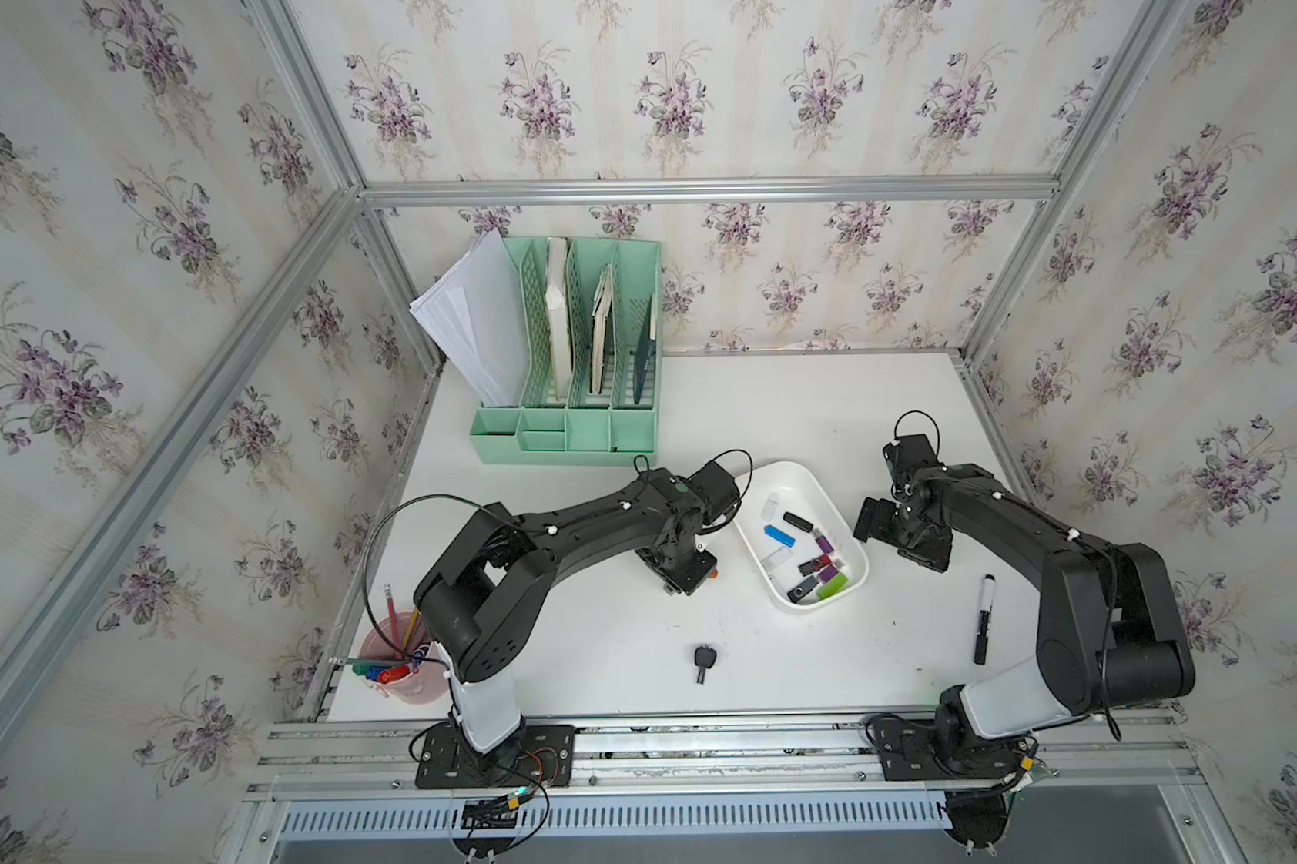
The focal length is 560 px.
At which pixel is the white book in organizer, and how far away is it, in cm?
(556, 297), 94.1 cm
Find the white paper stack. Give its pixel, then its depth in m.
(474, 311), 0.965 m
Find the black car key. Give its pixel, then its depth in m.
(704, 657), 0.795 m
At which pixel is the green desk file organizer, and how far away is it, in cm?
(593, 305), 100.8 cm
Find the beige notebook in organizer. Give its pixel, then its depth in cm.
(601, 342), 104.3 cm
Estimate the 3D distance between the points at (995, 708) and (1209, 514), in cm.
41.7
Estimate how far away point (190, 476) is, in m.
0.61
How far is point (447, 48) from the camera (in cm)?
82.0
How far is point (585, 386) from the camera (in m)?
1.15
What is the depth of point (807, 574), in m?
0.91
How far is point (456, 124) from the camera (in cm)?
89.5
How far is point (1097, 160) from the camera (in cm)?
91.5
